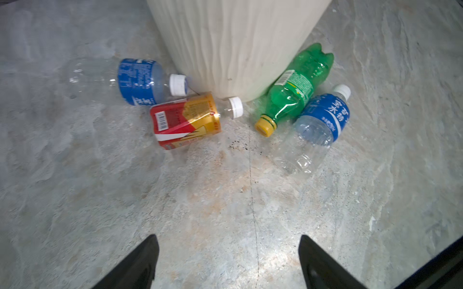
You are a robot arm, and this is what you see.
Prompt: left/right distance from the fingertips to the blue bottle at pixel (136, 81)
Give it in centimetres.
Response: 12.4 centimetres to the left

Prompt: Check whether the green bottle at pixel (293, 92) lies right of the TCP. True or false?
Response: true

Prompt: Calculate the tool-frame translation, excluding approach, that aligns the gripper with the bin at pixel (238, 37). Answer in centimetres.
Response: 1.2 centimetres to the right / 10.7 centimetres up

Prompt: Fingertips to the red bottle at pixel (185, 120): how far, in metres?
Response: 0.162 metres

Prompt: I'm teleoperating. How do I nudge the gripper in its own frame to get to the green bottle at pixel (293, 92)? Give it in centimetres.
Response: 9.9 centimetres to the right / 5.0 centimetres up / 18.6 centimetres forward

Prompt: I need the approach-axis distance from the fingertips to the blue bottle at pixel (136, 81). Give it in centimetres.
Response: 18.0 centimetres

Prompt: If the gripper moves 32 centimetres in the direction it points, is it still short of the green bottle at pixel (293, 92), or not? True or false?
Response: false

